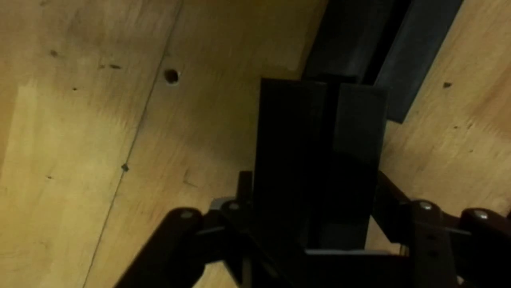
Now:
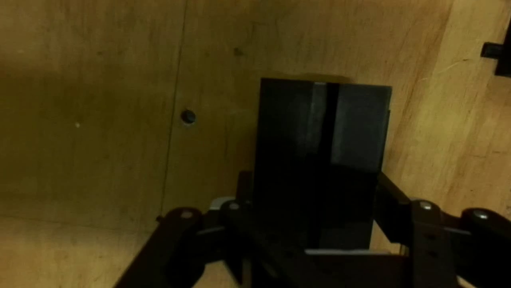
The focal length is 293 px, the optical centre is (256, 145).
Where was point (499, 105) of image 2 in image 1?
out of view
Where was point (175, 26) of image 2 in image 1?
out of view
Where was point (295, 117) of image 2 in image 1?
moved
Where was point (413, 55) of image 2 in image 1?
out of view
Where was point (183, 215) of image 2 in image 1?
on the gripper
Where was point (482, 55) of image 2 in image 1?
out of view
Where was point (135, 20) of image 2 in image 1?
out of view
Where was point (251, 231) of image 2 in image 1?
on the gripper
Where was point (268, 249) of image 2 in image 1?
on the gripper
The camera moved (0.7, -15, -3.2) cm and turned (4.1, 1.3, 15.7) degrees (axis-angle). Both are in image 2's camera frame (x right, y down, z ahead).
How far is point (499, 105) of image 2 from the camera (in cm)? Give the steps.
Match in image 1: out of view, so can't triangulate
Estimated depth ≈ 18.9 cm
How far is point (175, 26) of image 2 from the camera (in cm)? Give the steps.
Match in image 1: out of view, so can't triangulate
Estimated depth ≈ 16.5 cm
